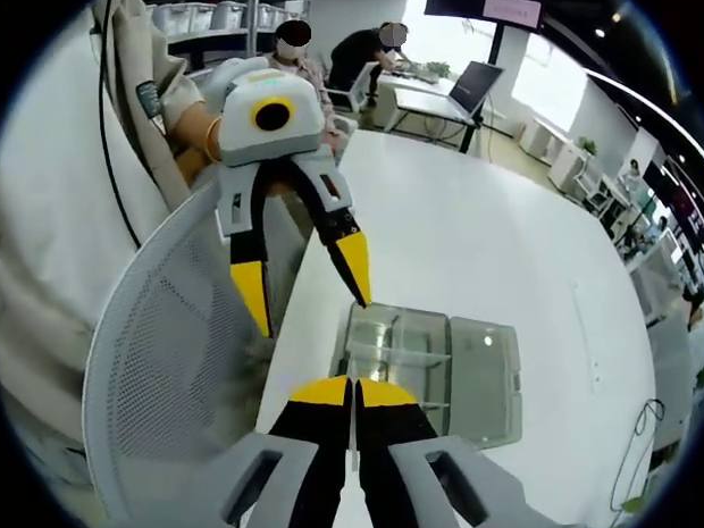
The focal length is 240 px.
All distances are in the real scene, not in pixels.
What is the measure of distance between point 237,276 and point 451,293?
29.5cm

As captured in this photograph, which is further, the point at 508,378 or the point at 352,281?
the point at 508,378

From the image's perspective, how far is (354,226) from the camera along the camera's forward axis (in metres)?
0.163

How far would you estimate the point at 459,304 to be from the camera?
0.321 metres

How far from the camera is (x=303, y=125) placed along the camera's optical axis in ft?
0.456

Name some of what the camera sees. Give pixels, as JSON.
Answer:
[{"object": "box", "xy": [427, 354]}]

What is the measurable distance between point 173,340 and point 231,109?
210 millimetres

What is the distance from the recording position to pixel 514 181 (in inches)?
24.49

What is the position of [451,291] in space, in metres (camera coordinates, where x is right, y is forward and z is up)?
(0.148, 0.335, -0.040)

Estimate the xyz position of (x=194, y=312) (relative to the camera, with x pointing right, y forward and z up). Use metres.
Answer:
(-0.171, 0.216, -0.052)

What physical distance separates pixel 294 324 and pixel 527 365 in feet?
1.125

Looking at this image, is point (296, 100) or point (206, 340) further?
point (206, 340)

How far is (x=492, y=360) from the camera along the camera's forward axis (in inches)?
9.63

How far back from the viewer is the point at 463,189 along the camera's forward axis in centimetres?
52.2

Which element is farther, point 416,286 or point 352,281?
point 416,286

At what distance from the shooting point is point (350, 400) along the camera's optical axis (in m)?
0.086

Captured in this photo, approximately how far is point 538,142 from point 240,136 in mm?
4783

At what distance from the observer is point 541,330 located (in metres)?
0.301
